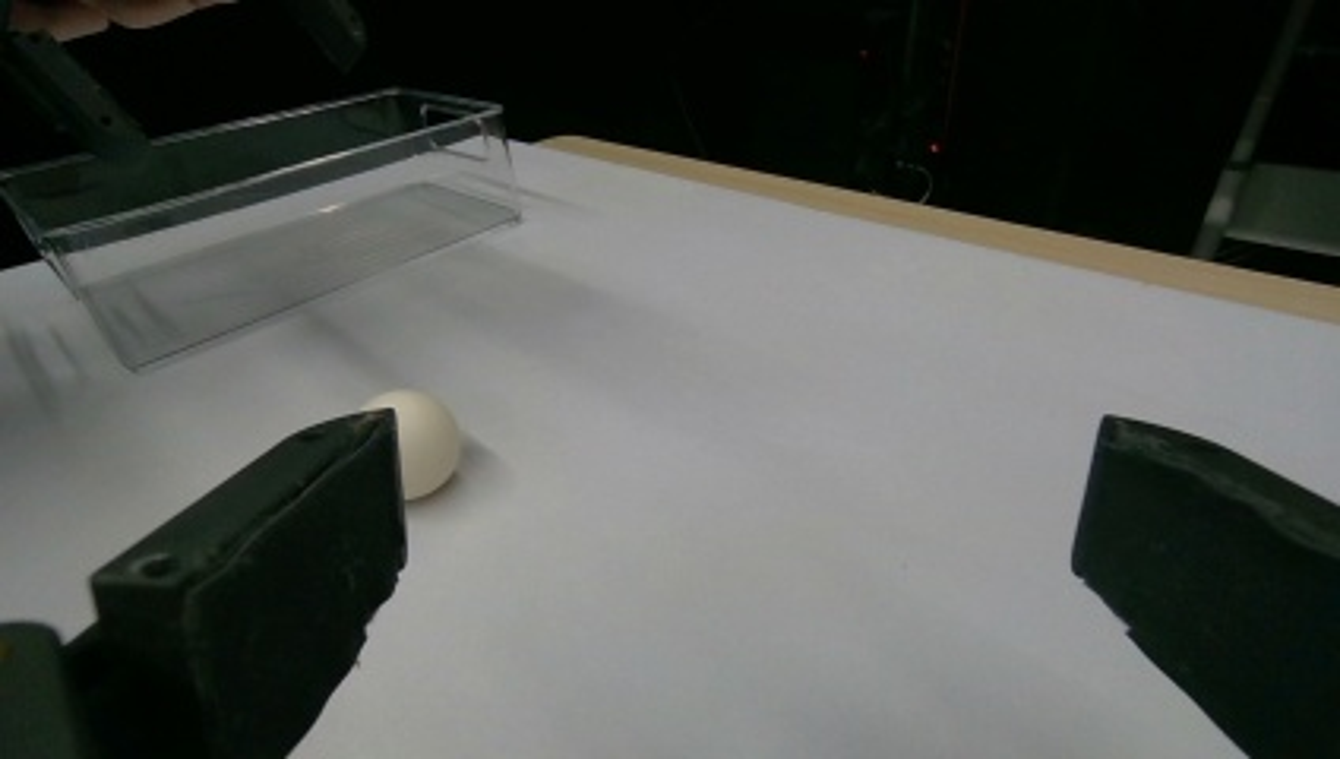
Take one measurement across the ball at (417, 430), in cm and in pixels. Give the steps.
Actual span: about 3.7 cm
Endpoints: (399, 389), (441, 484)
Span in the image = sqrt((441 - 399)^2 + (484 - 389)^2) = 104 px
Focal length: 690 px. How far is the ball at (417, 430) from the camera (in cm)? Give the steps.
Distance = focal length * actual span / span in the image = 690 * 3.7 / 104 = 24.5 cm
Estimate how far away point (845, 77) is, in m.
1.185
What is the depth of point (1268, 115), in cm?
123.6
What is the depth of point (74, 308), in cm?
43.5
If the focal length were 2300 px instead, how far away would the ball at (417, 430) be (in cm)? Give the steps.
Distance = focal length * actual span / span in the image = 2300 * 3.7 / 104 = 81.8 cm
